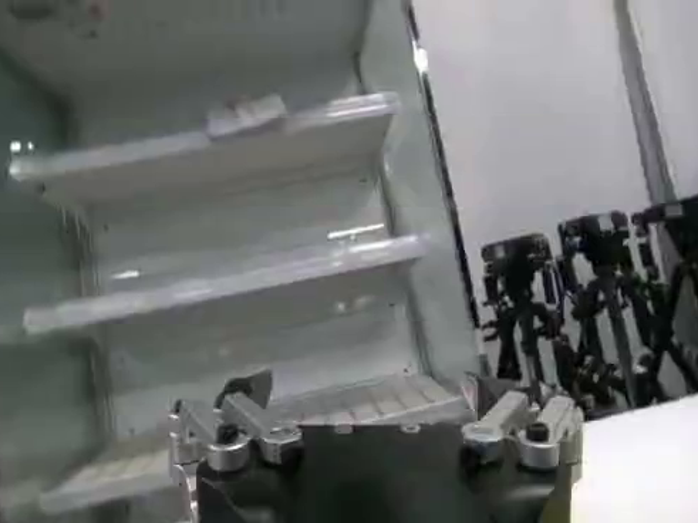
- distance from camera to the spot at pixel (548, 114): 1.8 m
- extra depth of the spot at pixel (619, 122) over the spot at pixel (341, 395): 0.5 m
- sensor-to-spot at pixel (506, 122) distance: 1.7 m
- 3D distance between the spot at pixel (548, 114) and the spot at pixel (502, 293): 0.9 m
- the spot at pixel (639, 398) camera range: 1.2 m
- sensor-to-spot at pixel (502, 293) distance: 1.3 m
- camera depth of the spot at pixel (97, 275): 1.3 m
